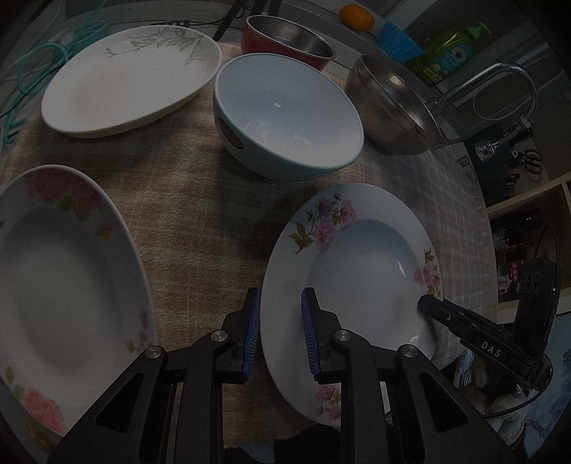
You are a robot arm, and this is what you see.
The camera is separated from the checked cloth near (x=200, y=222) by 14.1 centimetres.
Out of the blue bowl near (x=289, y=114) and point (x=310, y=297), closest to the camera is point (x=310, y=297).
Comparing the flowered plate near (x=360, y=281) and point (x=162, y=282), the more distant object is the flowered plate near (x=360, y=281).
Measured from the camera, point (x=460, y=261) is 29.1 centimetres away.
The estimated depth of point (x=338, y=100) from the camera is 15.0 centimetres.
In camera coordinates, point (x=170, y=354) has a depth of 6.9 centimetres.
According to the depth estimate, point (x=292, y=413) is 13.2 centimetres from the camera.
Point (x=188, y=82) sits 15.8 centimetres from the camera.
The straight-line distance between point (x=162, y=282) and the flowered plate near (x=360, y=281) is 15.2 centimetres.
